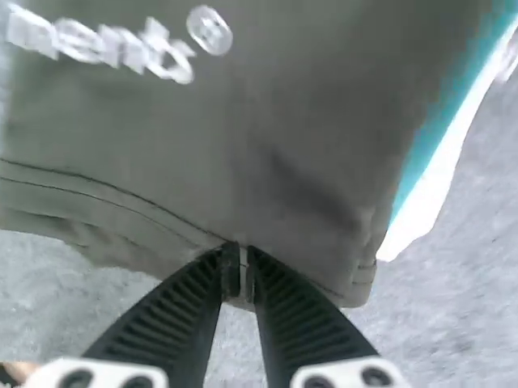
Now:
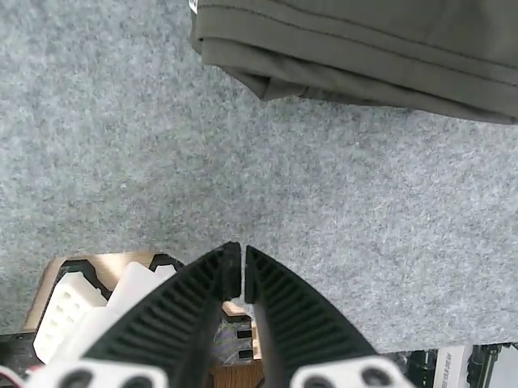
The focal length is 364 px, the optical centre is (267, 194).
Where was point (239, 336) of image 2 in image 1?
out of view
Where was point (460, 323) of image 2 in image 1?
out of view
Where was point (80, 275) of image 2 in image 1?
out of view
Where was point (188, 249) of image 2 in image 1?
hidden
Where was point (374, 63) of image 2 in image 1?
hidden
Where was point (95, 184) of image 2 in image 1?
out of view
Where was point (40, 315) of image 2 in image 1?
out of view
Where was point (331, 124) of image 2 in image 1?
hidden
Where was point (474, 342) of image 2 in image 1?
out of view
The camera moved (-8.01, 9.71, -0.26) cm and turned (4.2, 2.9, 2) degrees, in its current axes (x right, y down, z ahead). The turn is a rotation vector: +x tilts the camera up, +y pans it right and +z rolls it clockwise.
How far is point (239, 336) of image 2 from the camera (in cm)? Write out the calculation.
Same point in image 1: out of view, so can't triangulate
Estimated depth: about 25.1 cm
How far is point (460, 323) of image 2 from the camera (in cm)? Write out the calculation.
Same point in image 1: out of view, so can't triangulate
Estimated depth: about 26.3 cm
